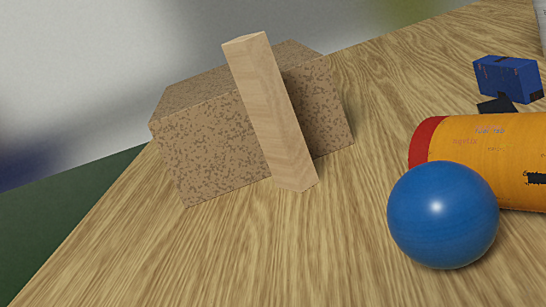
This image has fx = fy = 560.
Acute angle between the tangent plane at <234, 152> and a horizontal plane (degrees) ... 90°
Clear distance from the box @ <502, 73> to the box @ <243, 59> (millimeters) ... 182 mm
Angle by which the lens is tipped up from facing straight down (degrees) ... 73°
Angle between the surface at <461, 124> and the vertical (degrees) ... 78°
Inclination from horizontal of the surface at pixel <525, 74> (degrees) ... 90°
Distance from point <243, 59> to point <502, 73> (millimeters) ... 226 mm
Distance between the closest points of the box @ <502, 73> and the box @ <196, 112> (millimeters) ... 129 mm
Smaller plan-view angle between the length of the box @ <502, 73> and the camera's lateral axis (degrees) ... 78°
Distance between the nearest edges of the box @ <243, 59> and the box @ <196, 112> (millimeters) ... 26 mm
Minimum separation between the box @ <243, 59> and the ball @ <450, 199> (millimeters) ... 153 mm
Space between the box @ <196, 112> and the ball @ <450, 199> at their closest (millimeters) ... 213 mm
